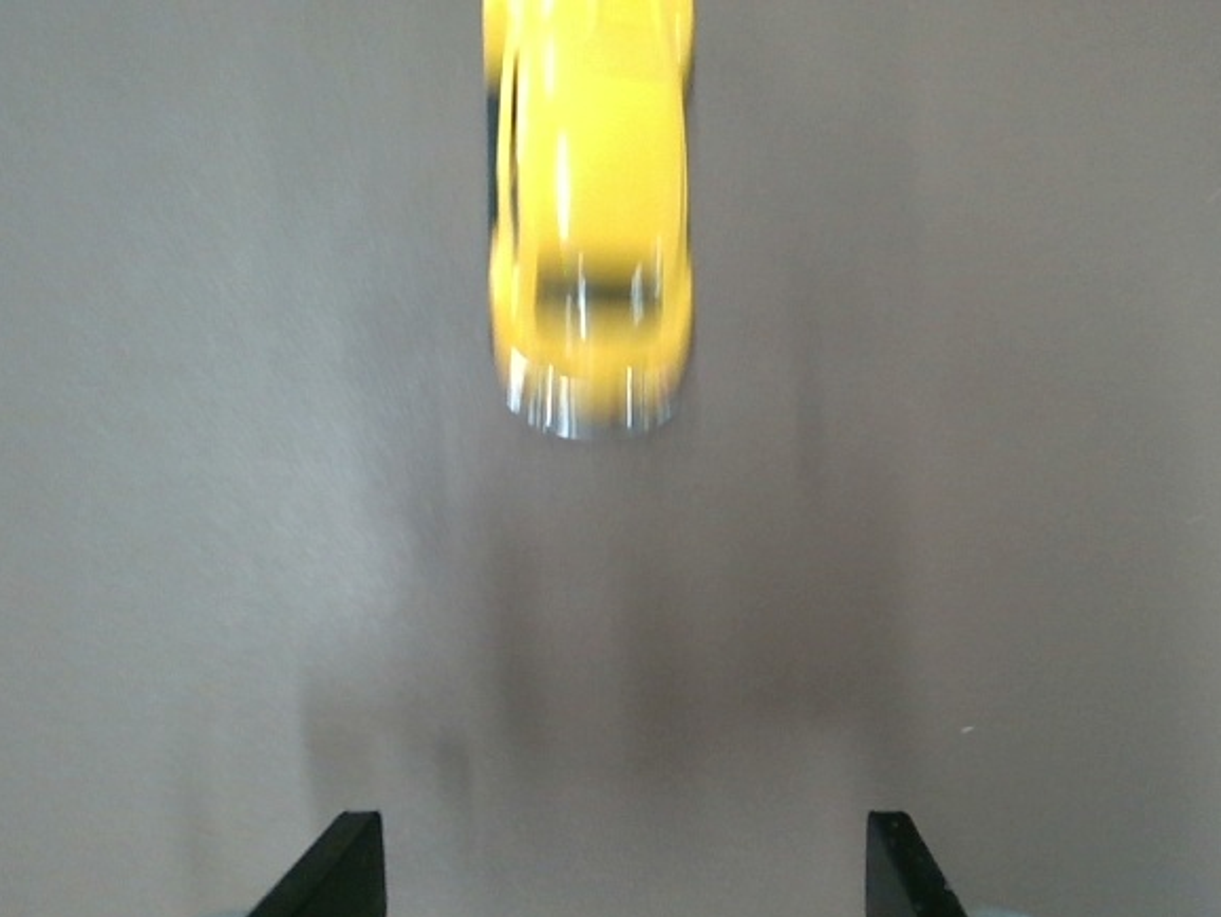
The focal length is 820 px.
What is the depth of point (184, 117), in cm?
18.3
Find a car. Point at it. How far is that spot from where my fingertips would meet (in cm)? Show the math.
Where the fingertips would meet: pixel (626, 825), depth ~ 16.4 cm
Car: pixel (590, 212), depth ~ 16.7 cm
Ahead = object depth - fingertip depth = 16.7 - 16.4 = 0.3 cm
Right of the fingertips ~ -0.8 cm
Down from the fingertips ~ -12.4 cm
Straight-line distance = sqrt(ahead**2 + right**2 + down**2) = sqrt(0.3**2 + (-0.8)**2 + (-12.4)**2) = 12.4 cm
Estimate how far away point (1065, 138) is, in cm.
23.0
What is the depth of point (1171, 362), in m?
0.240
